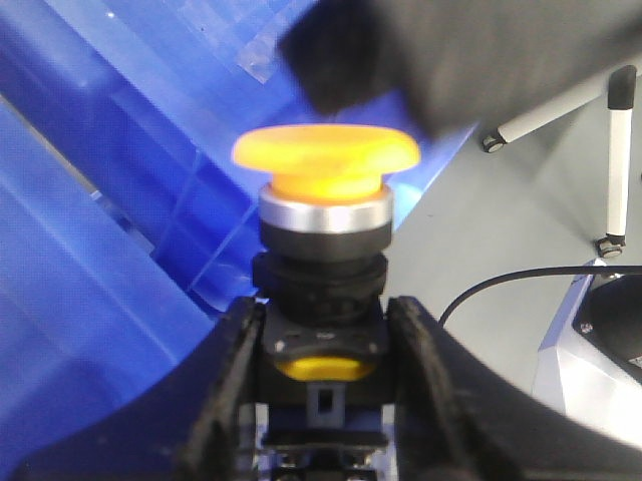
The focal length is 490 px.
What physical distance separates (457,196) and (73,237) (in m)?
1.27

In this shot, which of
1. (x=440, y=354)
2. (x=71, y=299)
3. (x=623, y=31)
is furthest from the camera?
(x=71, y=299)

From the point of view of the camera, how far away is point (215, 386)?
7.7 cm

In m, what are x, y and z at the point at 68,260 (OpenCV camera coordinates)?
(-0.071, 0.012, 0.139)

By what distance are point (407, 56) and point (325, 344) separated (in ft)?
0.27

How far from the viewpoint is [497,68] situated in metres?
0.15

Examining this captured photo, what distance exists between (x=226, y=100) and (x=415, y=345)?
0.32 m

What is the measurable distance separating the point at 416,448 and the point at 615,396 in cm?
40.4

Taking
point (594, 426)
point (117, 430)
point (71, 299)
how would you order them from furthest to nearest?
point (594, 426)
point (71, 299)
point (117, 430)

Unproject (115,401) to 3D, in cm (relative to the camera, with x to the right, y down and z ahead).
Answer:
(-10.3, 9.2, 24.8)

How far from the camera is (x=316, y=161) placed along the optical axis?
0.09m

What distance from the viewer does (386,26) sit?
129 millimetres

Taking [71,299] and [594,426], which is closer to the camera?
[71,299]

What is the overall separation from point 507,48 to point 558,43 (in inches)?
0.68

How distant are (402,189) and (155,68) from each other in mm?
101

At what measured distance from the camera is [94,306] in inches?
7.39

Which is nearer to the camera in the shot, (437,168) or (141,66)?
(141,66)

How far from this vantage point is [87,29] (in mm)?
165

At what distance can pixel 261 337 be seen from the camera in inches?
4.16

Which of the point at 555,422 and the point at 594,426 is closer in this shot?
the point at 555,422

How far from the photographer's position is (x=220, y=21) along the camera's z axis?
40.1cm

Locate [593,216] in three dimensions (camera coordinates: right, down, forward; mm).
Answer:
(808, -4, 1476)

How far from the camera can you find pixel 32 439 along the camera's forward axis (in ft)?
0.78
